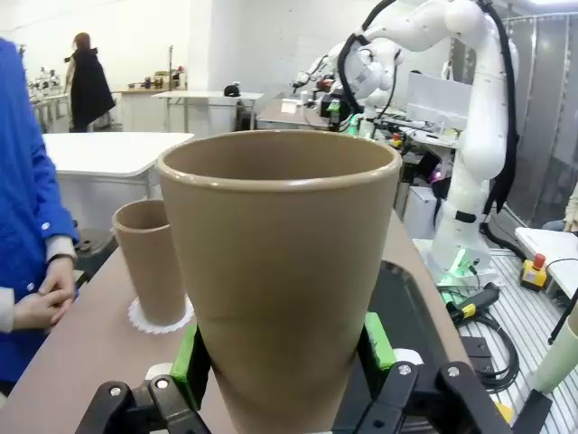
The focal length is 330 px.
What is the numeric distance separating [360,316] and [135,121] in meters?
4.033

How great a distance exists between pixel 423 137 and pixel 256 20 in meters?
2.769

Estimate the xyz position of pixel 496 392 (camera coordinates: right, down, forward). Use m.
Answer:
(0.396, 0.326, 0.473)

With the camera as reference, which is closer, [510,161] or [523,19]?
[510,161]

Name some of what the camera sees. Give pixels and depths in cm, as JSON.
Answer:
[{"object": "held cup", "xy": [280, 262], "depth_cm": 7.7}]

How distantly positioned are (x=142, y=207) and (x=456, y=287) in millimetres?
768

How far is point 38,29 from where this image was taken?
9.990 ft

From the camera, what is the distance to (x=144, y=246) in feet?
1.102

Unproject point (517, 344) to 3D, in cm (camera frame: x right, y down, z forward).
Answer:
(53.1, 28.6, 59.1)

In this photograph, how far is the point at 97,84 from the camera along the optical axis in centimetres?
295.2

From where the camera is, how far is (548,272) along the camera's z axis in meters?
0.787

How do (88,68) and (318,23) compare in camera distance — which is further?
(318,23)

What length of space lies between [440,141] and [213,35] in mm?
2538

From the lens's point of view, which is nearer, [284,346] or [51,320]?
[284,346]

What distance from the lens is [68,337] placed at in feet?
1.180

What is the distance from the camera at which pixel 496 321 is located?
0.652m

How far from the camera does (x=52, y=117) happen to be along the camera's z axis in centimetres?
373.0

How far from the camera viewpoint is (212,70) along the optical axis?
10.735ft
